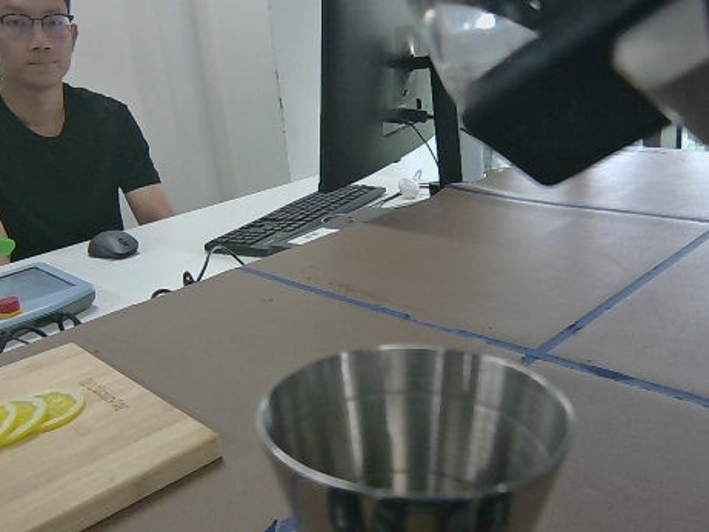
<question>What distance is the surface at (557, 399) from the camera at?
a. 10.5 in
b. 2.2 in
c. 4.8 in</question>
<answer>c. 4.8 in</answer>
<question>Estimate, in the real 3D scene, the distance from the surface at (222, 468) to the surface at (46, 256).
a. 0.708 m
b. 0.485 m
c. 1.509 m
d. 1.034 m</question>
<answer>d. 1.034 m</answer>
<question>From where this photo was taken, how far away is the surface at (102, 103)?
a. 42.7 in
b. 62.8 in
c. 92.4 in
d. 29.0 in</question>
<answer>b. 62.8 in</answer>
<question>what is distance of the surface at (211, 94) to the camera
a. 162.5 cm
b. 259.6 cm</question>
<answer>b. 259.6 cm</answer>
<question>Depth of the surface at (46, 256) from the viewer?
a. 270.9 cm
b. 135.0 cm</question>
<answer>b. 135.0 cm</answer>
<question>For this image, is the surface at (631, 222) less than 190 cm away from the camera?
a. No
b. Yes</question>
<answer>b. Yes</answer>
